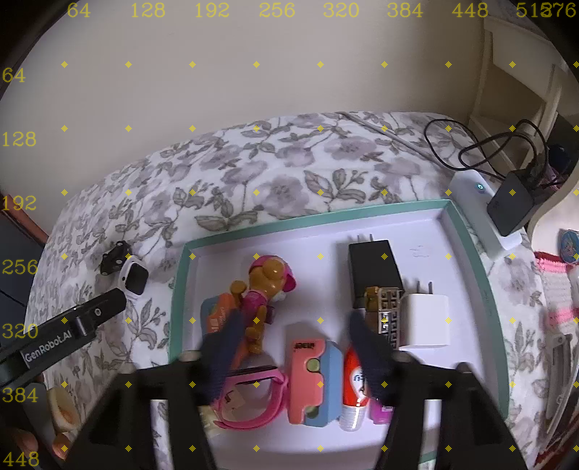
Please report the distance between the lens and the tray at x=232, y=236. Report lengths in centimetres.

The tray at x=232, y=236 sits about 21.7 centimeters away.

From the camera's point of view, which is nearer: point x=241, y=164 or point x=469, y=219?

Going with point x=469, y=219.

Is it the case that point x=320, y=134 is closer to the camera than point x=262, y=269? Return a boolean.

false

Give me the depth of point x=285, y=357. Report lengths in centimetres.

Looks like 17.4 centimeters.

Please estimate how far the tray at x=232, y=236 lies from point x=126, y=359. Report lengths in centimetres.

They're about 21.0 centimeters apart.

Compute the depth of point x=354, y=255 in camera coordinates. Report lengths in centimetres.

Close to 17.9 centimeters.

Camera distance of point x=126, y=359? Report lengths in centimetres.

It's 19.5 centimeters away.

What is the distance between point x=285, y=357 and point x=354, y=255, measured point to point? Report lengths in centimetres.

Roughly 10.3 centimeters.

